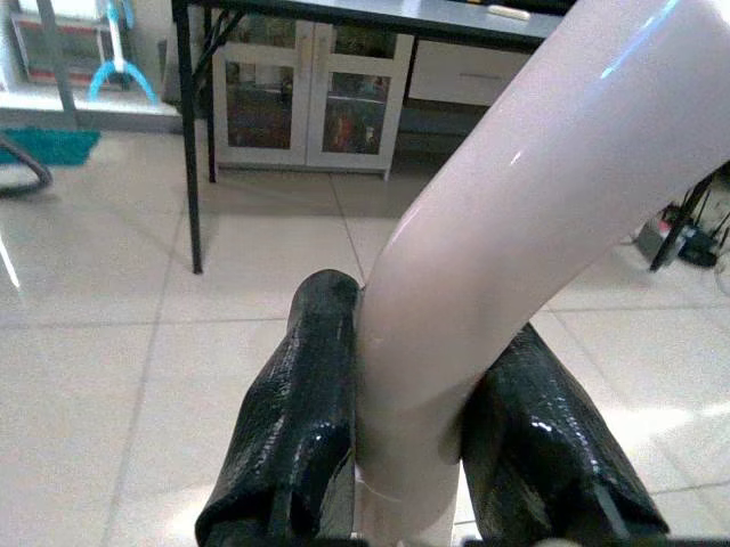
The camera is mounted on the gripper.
The Euclidean distance from the surface at 477,286 to the surface at 38,354 measures 106.3cm.
Checking the surface at 107,375 against the surface at 196,209, the one with less depth is the surface at 107,375.
Seen from the camera, the surface at 406,263 lies at a depth of 6.2cm.
